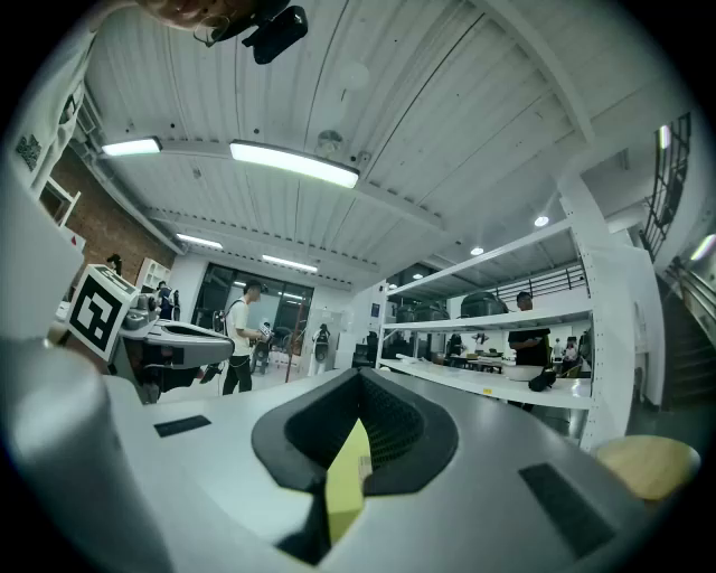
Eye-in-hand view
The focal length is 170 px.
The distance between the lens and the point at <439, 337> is 6.44 m.
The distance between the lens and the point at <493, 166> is 1.19 m.
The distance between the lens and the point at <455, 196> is 1.69 m.
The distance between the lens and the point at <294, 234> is 2.98 m.
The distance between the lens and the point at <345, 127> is 1.17 m.
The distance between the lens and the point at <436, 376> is 1.12 m.
